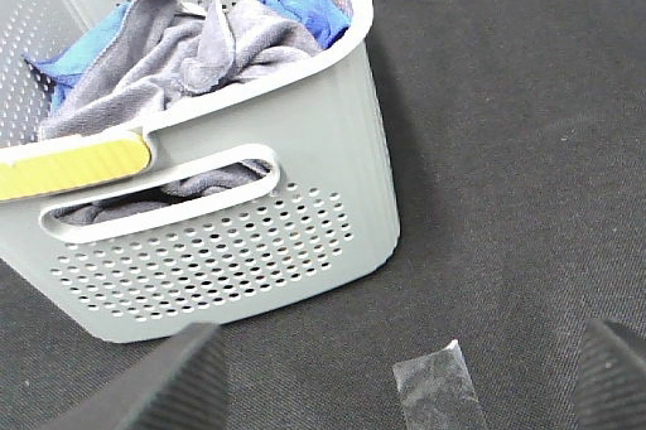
> Do I correct left or right to get aligned with the grey perforated basket @ (254, 242)?
left
> How far from the tips of my gripper is the bright blue cloth @ (303, 10)?
approximately 43.4 centimeters
> Is the gripper going to be short of the grey perforated basket @ (254, 242) even after moving 15 centimeters in the direction it points?
yes
> From the jaws, how far left or right is the slate-grey towel @ (150, 59)?
left by 17.6 centimeters
